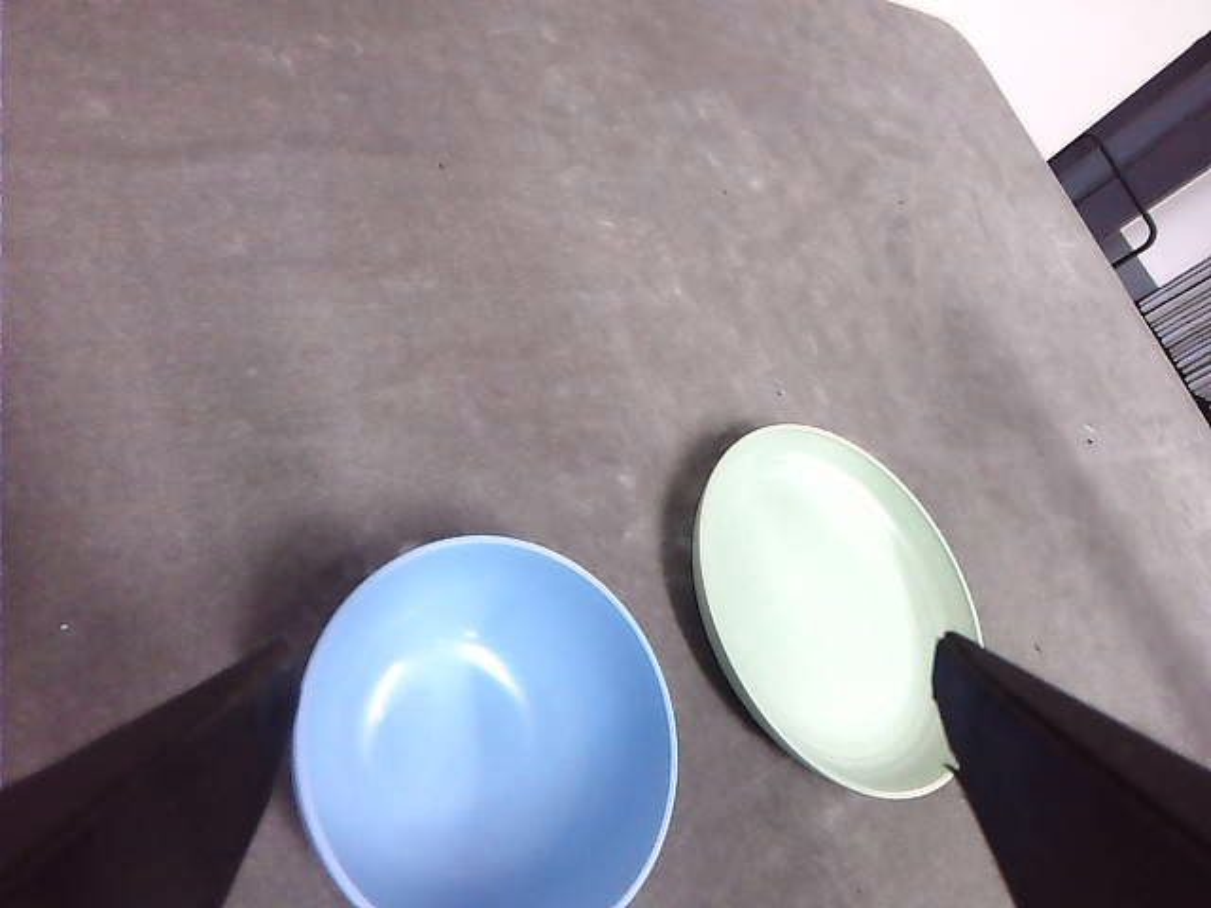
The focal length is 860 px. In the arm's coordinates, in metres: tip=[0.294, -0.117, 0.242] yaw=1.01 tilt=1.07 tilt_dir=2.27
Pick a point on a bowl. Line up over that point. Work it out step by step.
Bowl: pixel (483, 725)
Where the gripper would land: (330, 873)
Error right in the picture ≈ 0.057 m
Error up in the picture ≈ 0.064 m
Picture right, in the arm's axes = (cos(yaw), sin(yaw)) = (cos(1.01), sin(1.01)) = (0.532, 0.847)
Picture up, in the arm's axes = (-sin(yaw), cos(yaw)) = (-0.847, 0.532)
Move = error right × picture right + error up × picture up = 0.057 × (0.532, 0.847) + 0.064 × (-0.847, 0.532) = (-0.024, 0.082) m
Goal = tip + move = (0.294, -0.117) + (-0.024, 0.082) = (0.270, -0.035) m
Length of the move = √((-0.024)² + 0.082²) = 0.085 m
Lined up before moving (within 0.02 m)? 0.085 ≥ 0.02, so no
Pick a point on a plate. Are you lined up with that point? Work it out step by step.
Plate: pixel (837, 602)
Where the gripper would land: (330, 873)
Error right in the picture ≈ 0.254 m
Error up in the picture ≈ 0.165 m
Picture right, in the arm's axes = (cos(yaw), sin(yaw)) = (cos(1.01), sin(1.01)) = (0.532, 0.847)
Picture up, in the arm's axes = (-sin(yaw), cos(yaw)) = (-0.847, 0.532)
Move = error right × picture right + error up × picture up = 0.254 × (0.532, 0.847) + 0.165 × (-0.847, 0.532) = (-0.005, 0.303) m
Goal = tip + move = (0.294, -0.117) + (-0.005, 0.303) = (0.289, 0.186) m
Length of the move = √((-0.005)² + 0.303²) = 0.303 m
Lined up (within 0.02 m)? 0.303 ≥ 0.02, so no
